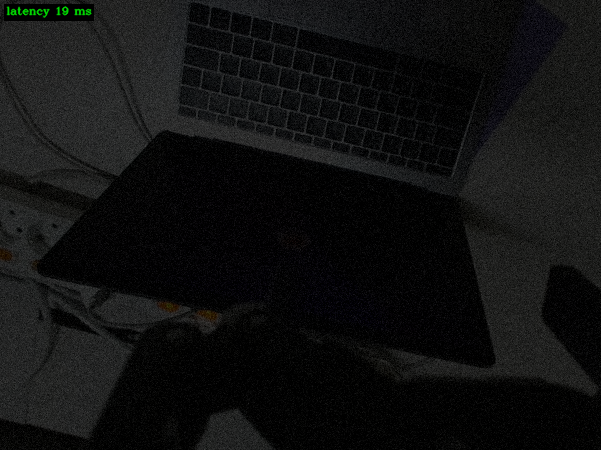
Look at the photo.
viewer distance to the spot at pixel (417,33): 16 in
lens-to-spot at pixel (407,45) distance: 17 in
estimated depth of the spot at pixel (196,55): 18 in
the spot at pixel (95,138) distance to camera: 19 in
